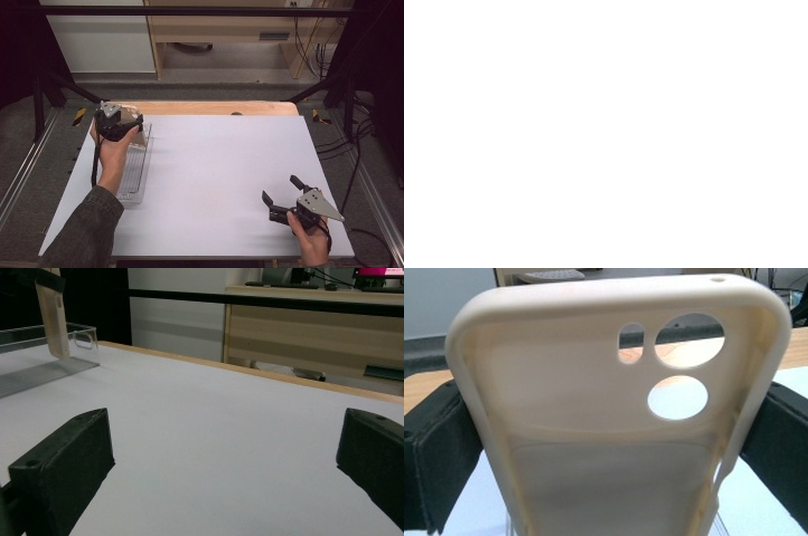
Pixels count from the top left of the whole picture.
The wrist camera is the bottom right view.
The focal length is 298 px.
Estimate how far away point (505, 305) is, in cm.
6.1
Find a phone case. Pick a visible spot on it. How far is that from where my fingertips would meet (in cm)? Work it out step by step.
Where the fingertips would meet: pixel (602, 391), depth ≈ 11.4 cm
Phone case: pixel (615, 406), depth ≈ 8.2 cm
Ahead = object depth - fingertip depth = 8.2 - 11.4 = -3.2 cm
Right of the fingertips ≈ 0.1 cm
Down from the fingertips ≈ 0.2 cm
Distance = sqrt(ahead^2 + right^2 + down^2) = sqrt((-3.2)^2 + 0.1^2 + 0.2^2) = 3.2 cm
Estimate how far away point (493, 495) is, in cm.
23.5
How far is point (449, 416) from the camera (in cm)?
7.3
